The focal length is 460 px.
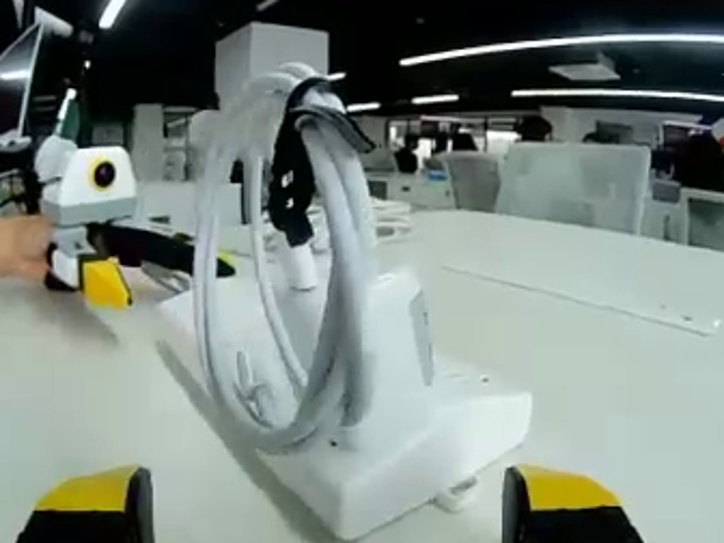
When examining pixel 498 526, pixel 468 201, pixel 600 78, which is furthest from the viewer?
pixel 600 78

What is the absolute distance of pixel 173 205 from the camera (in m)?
2.257

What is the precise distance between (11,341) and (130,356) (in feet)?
0.363

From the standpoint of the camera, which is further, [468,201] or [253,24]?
[253,24]

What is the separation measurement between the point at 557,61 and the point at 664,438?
5461 mm

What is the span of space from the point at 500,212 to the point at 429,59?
448.3cm

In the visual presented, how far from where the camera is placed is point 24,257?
34.3 centimetres

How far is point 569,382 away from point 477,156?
7.157 ft

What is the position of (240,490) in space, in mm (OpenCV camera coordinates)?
(-43, 80, 149)

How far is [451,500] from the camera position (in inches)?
5.45

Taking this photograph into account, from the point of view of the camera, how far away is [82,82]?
147.6 cm

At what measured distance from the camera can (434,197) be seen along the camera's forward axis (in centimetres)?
294.8

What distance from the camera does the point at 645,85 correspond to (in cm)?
416.5

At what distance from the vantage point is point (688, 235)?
152.1 centimetres

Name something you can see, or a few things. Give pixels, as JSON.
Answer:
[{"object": "strip", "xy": [317, 121]}, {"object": "coiled white cord", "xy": [285, 251]}]

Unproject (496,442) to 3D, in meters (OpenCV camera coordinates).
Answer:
(0.051, 0.064, 0.157)

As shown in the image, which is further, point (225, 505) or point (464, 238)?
point (464, 238)

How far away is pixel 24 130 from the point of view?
0.640 m
